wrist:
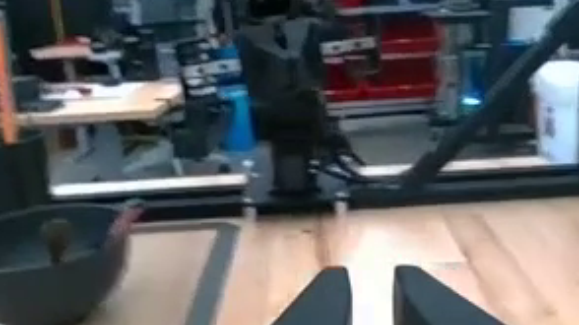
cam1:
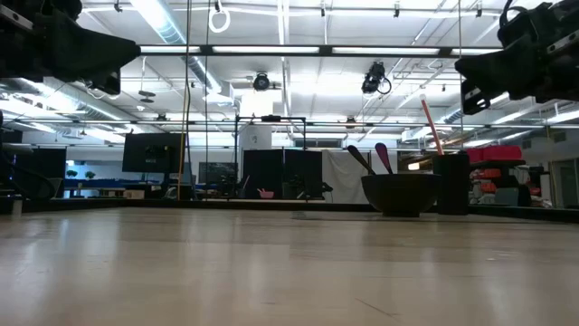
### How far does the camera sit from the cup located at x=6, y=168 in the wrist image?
about 0.639 metres

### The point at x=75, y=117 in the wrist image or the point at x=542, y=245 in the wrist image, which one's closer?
the point at x=542, y=245 in the wrist image

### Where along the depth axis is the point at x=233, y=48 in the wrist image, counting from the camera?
about 0.569 metres

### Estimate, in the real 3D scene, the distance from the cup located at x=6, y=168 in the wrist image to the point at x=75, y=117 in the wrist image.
about 1.413 metres

